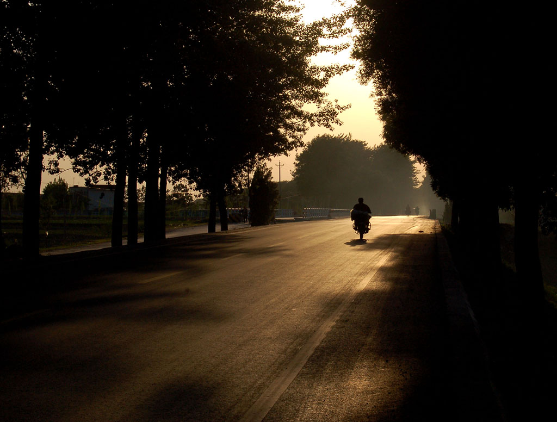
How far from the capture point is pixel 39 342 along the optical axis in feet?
22.0

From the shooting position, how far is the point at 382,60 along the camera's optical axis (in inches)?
617

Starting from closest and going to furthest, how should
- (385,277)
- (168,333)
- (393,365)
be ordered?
(393,365) → (168,333) → (385,277)

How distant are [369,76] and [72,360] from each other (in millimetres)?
19694

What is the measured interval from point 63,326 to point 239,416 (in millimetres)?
3857

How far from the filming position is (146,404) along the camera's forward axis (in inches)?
187

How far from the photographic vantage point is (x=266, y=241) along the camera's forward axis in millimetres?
24594

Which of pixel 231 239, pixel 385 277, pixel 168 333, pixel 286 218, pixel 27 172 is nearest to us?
pixel 168 333

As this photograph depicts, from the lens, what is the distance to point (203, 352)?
6.39m

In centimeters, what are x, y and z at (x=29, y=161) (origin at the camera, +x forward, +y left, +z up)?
(1912, 798, 158)

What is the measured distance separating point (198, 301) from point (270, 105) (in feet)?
65.3

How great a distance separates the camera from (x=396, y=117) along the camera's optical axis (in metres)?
22.7

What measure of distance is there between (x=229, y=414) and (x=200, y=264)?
10701 millimetres

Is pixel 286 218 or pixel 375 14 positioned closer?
pixel 375 14

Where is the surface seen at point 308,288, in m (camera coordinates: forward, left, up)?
(11.10, -0.56, -1.44)

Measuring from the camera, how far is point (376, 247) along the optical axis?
2122cm

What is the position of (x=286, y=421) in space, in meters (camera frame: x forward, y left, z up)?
(4.45, -0.06, -1.57)

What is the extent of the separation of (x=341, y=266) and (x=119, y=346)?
892 cm

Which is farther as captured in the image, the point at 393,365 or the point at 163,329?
the point at 163,329

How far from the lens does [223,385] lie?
526 cm

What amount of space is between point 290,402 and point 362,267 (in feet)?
32.8

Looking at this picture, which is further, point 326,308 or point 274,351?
point 326,308

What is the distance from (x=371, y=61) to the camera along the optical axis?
1603 cm
